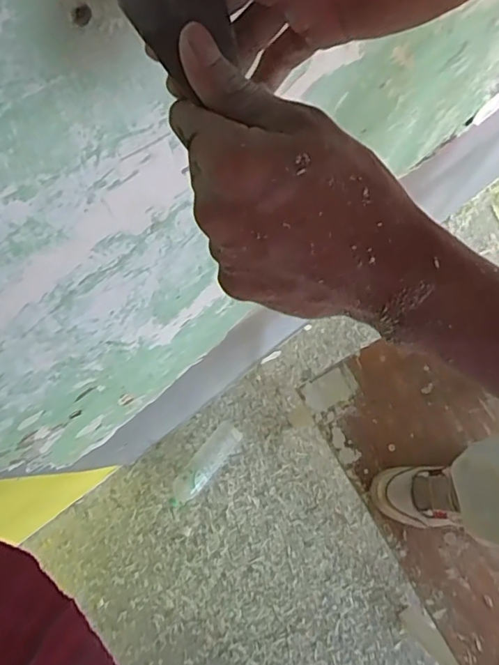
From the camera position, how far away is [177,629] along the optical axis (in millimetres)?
1746

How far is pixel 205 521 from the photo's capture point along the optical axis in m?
1.802

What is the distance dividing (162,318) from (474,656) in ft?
2.763

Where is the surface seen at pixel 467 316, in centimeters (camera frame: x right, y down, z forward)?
(8.9, -0.6, 21.7)

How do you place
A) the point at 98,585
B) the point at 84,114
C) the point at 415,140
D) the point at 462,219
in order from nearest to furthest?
1. the point at 84,114
2. the point at 415,140
3. the point at 98,585
4. the point at 462,219

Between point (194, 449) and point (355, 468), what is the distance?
882 mm

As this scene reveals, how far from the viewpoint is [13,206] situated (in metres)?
0.330

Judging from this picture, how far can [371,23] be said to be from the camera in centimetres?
25.5

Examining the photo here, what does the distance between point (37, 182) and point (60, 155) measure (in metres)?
0.023

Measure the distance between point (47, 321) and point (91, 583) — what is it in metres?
1.562

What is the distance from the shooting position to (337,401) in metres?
1.048

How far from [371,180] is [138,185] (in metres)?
0.239

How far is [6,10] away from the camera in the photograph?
0.727ft

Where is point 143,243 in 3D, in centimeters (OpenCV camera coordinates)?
(-9.8, -8.3, 49.7)

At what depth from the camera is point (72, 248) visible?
1.374 feet

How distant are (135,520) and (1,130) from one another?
1.707 m

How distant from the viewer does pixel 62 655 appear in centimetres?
62.2

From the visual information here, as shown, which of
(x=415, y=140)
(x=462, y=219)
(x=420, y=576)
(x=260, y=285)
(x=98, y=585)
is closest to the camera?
(x=260, y=285)

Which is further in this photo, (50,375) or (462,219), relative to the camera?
(462,219)

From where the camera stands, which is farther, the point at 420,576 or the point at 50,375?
the point at 420,576

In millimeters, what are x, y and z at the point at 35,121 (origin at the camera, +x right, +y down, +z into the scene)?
(-114, -112, 283)

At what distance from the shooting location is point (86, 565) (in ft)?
5.831

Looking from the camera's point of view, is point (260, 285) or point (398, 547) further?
point (398, 547)
